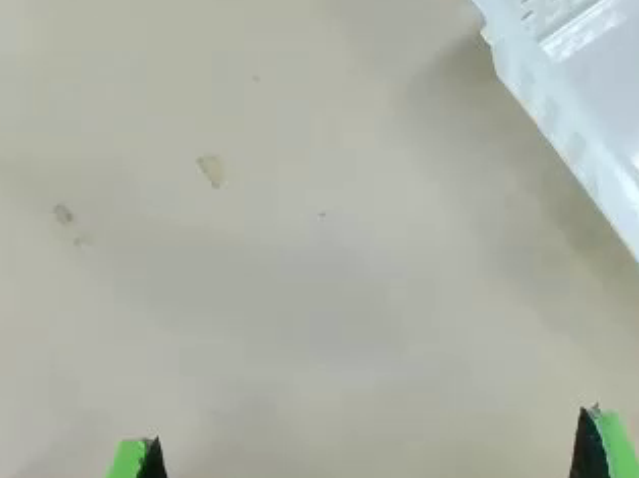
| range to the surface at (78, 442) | 261 mm |
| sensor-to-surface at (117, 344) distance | 262 mm |
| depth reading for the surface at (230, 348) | 255 mm |
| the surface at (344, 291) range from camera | 250 mm |
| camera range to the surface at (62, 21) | 282 mm |
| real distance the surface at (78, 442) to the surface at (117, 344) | 41 mm |
